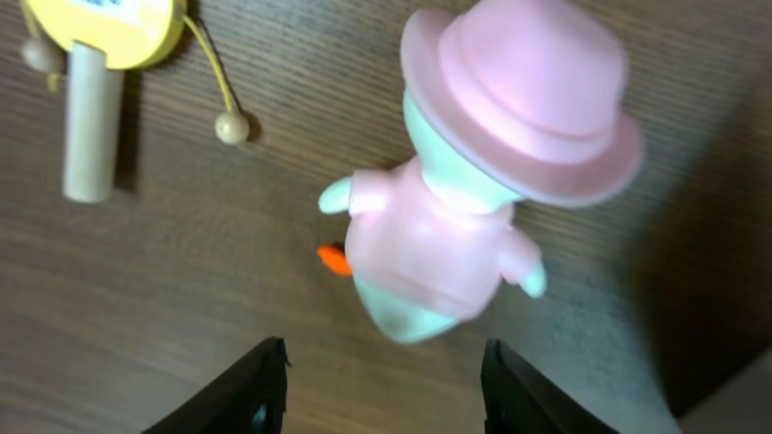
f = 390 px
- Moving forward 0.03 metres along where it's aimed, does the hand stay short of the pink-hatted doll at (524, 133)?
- no
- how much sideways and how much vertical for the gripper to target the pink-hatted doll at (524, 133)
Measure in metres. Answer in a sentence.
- The planar move that aligns the end effector with the pink-hatted doll at (524, 133) is 0.032 metres to the right and 0.050 metres up.
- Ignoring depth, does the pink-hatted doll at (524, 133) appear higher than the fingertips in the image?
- Yes.
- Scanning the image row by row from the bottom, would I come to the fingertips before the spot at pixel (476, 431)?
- No.
